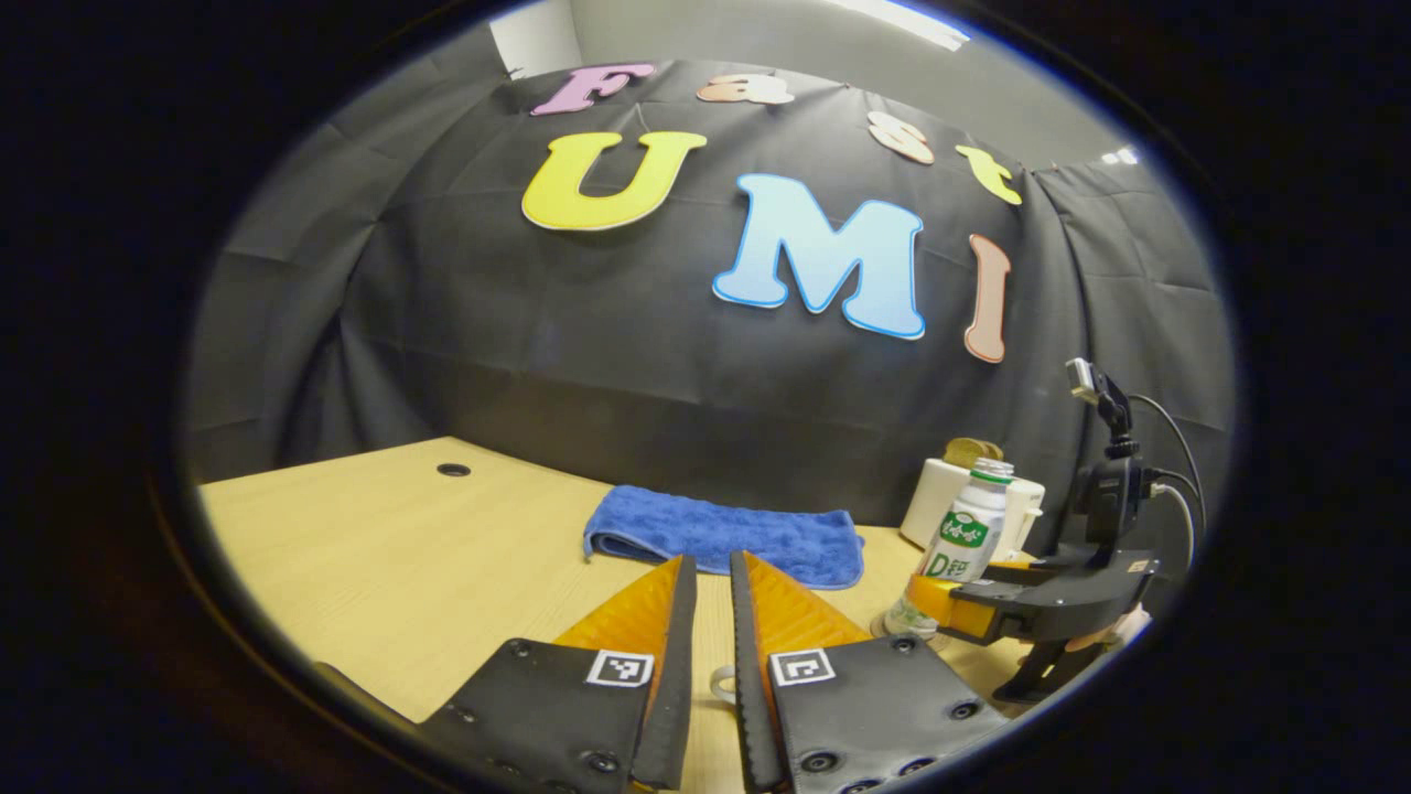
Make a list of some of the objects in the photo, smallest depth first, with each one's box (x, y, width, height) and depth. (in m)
- blue towel: [584, 485, 279, 104], 0.409 m
- yellow letter: [523, 131, 184, 99], 0.510 m
- blue letter: [713, 173, 212, 167], 0.555 m
- orange letter: [965, 234, 46, 129], 0.575 m

